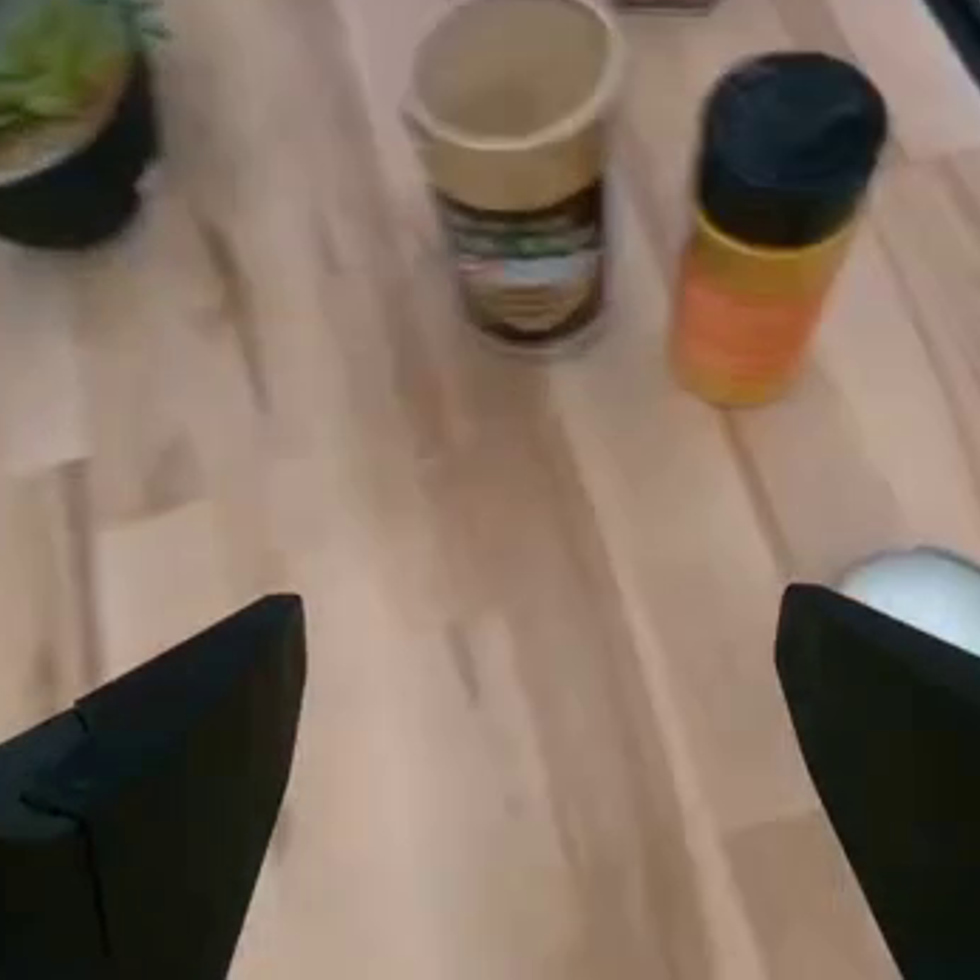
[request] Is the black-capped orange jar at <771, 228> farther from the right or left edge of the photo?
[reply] left
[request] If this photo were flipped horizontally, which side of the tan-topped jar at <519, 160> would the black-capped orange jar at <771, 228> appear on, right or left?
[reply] left
